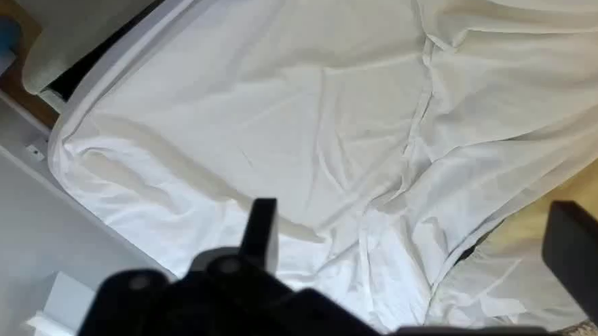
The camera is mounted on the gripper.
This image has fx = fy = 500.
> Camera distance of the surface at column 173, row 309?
about 11.0 cm
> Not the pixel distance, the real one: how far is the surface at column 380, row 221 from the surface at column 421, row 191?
about 10.2 cm
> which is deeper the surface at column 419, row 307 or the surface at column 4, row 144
the surface at column 4, row 144
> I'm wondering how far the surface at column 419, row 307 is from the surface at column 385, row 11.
about 63.8 cm
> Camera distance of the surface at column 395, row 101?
about 78.9 cm
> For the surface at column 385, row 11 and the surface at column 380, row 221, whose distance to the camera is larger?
the surface at column 380, row 221
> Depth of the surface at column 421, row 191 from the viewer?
about 88.4 cm
